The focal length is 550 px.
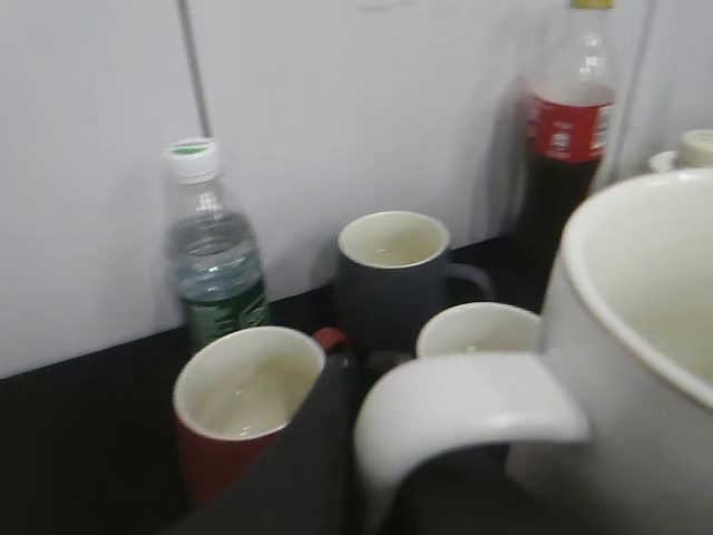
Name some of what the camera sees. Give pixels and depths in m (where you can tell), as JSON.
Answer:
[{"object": "cup", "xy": [646, 334]}, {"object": "red mug", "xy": [240, 390], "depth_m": 0.312}, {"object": "handle", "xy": [468, 407]}]

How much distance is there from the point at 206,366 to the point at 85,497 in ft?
0.349

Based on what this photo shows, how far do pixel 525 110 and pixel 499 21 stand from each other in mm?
82

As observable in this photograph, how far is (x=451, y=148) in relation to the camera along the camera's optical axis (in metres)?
0.449

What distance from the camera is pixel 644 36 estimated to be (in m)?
0.466

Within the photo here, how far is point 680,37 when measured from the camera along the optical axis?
1.587 feet

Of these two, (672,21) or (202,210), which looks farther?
(672,21)

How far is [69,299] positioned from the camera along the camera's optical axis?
38.1 cm

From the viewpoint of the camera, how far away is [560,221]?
1.476ft

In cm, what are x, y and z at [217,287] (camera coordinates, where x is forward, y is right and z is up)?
(33.4, -8.5, -2.3)

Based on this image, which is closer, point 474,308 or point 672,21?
point 474,308

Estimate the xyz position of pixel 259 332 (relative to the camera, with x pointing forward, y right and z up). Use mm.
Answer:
(304, -54, -46)

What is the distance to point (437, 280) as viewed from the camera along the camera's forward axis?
369 mm

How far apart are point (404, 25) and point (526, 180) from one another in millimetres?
163

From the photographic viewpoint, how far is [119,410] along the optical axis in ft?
1.179

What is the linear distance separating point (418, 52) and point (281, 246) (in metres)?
0.177

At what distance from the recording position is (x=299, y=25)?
0.349 m

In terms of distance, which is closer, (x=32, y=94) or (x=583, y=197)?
(x=32, y=94)
